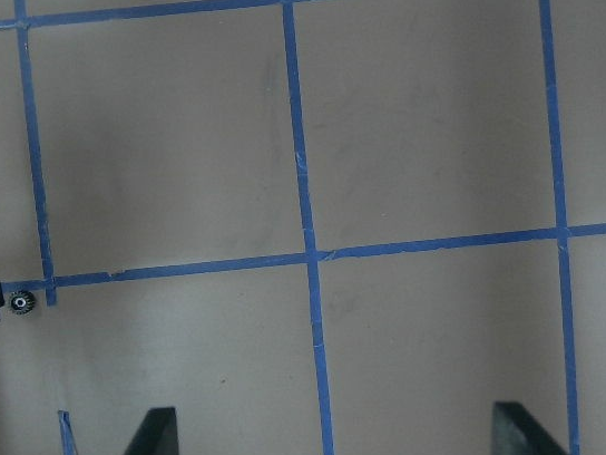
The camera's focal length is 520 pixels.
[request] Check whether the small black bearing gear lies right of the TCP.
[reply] no
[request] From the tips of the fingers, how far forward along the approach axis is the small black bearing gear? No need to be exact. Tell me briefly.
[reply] Estimated 31 cm.
